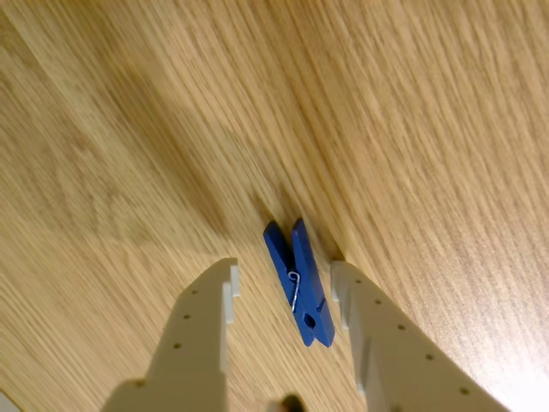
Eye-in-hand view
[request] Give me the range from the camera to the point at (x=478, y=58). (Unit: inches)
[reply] 4.1 in
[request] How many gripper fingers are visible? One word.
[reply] Two
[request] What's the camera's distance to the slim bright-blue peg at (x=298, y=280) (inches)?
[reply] 5.3 in
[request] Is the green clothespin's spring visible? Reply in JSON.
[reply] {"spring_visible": true, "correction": "The clothespin is blue, not green."}
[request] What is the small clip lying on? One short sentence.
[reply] The clip is lying on a wooden surface.
